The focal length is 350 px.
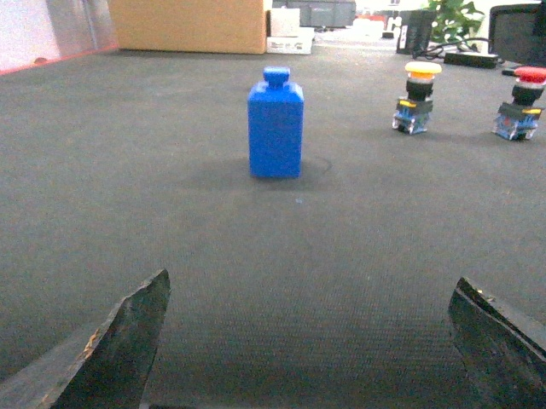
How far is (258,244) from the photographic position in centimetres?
23.3

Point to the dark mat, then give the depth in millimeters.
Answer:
[281,256], 224 millimeters

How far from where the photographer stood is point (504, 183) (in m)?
0.31

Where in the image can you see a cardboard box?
(188, 26)

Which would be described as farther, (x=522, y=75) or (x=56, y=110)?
(x=56, y=110)

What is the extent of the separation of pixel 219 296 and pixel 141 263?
5.9 centimetres

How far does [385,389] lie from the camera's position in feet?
0.55

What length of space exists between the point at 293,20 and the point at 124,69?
0.56 m

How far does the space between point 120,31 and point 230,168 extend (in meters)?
1.01

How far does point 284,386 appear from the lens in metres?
0.17

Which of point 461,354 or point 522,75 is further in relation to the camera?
point 522,75

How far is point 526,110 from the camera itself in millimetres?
397

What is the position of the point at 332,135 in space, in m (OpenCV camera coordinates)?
(0.060, -0.090, 0.409)

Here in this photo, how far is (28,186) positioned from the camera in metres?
0.30

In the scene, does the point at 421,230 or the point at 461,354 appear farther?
the point at 421,230

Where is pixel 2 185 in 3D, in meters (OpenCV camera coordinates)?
(-0.243, -0.023, 0.300)

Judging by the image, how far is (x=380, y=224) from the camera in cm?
25.3

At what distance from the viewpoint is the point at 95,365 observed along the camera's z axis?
6.7 cm

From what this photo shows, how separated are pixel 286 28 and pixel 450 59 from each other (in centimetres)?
50.5
